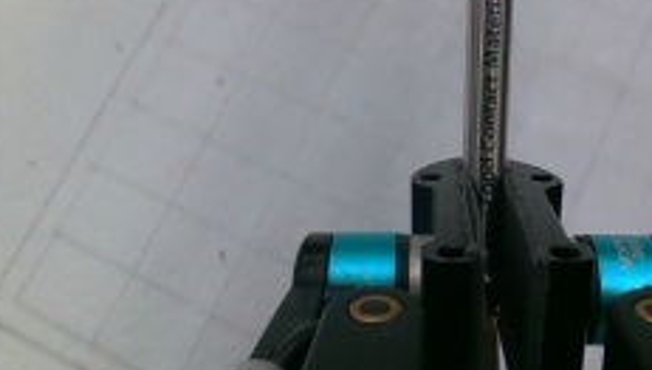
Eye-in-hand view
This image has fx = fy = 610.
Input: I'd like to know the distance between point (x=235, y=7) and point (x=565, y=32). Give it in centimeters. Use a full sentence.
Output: Point (x=235, y=7) and point (x=565, y=32) sit about 9.2 cm from each other.
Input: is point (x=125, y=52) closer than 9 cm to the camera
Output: No.
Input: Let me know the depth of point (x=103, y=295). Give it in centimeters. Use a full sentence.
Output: The distance from the camera to point (x=103, y=295) is 16.8 cm.
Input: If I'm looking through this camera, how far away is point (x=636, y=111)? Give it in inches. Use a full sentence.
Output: From the lens, point (x=636, y=111) is about 6.0 in away.
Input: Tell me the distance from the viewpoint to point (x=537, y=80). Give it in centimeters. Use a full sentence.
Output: Point (x=537, y=80) appears at a camera distance of 15.8 cm.
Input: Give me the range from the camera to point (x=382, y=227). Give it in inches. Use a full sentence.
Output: Relative to the camera, point (x=382, y=227) sits at a depth of 6.2 in.
